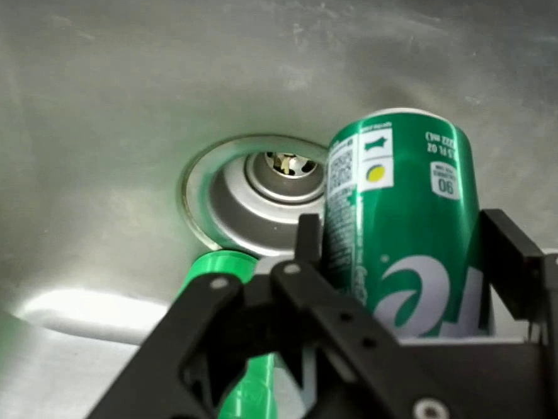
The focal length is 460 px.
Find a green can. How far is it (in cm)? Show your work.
Pixel: (409, 185)
Endpoints: (324, 232), (477, 218)
Size in pixels = √((477 − 324)² + (232 − 218)²) = 154 px
Actual size ≈ 5.0 cm
Depth = focal length × actual size / size in pixels = 460 × 5.0 / 154 = 14.9 cm
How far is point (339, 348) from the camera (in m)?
0.085
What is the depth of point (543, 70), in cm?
19.3
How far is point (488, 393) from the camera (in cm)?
8.2
